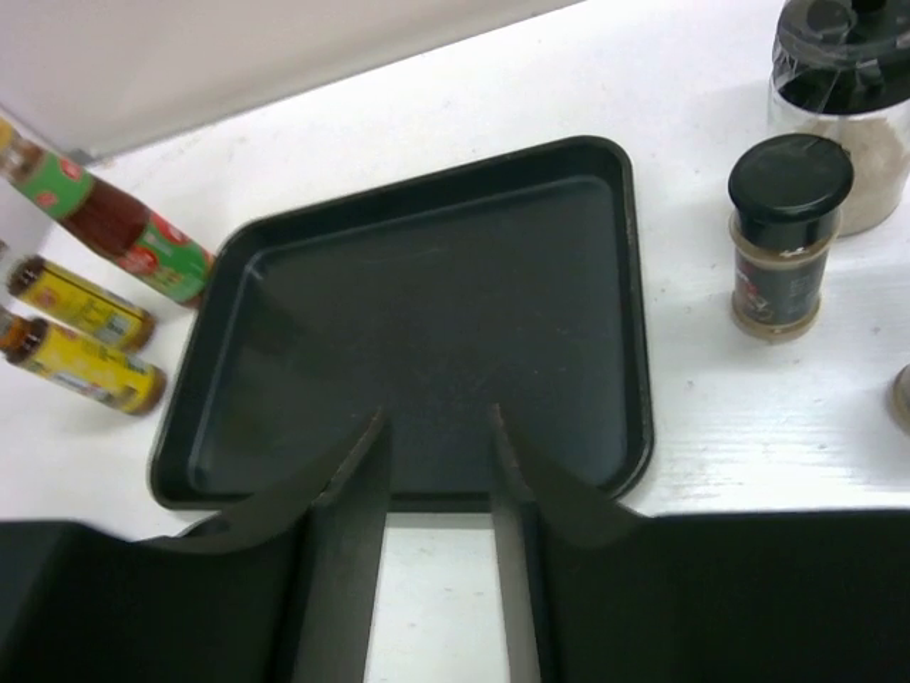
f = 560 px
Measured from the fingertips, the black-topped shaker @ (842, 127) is 21.5 cm away.
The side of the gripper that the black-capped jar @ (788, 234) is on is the right.
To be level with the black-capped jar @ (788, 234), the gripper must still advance 8.5 cm.
